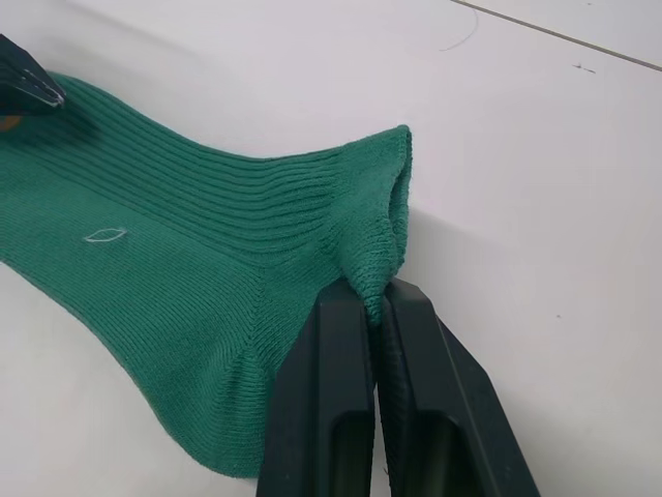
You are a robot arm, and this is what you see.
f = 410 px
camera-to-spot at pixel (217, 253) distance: 5.3 inches
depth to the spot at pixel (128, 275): 5.1 inches
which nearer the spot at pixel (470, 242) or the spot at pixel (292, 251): the spot at pixel (292, 251)
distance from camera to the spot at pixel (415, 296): 3.0 inches
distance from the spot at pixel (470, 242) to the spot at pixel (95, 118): 6.4 inches
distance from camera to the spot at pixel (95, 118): 6.7 inches
